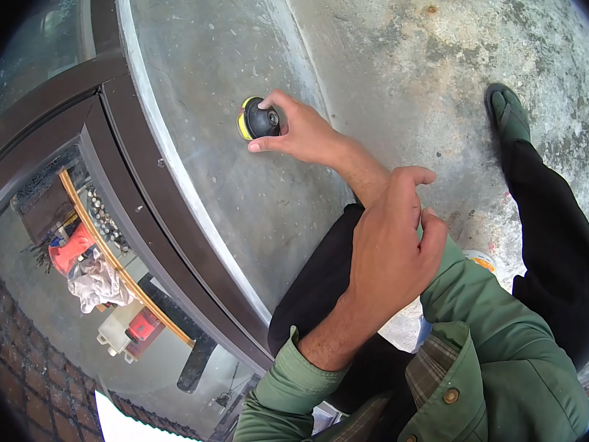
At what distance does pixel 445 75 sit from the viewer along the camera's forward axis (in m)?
0.35

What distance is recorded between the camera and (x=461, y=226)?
1.821ft

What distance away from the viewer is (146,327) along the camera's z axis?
0.47 m

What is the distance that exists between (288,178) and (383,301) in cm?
31.1

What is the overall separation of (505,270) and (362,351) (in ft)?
2.05

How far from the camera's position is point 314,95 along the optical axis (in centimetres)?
51.4

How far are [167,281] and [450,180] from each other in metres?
0.67

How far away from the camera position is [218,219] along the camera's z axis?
292 millimetres

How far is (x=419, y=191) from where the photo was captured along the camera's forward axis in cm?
57.3

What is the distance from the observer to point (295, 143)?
0.31 metres

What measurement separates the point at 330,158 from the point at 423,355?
26.7 cm

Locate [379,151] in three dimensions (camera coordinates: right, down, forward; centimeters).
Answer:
(23.2, -19.2, 57.2)

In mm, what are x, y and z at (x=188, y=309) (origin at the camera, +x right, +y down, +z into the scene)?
(-165, 135, 305)

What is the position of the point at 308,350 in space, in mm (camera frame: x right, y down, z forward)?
(14, 147, 229)

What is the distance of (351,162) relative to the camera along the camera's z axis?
11.06 inches

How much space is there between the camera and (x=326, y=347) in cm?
21.0

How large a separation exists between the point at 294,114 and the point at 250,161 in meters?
0.10
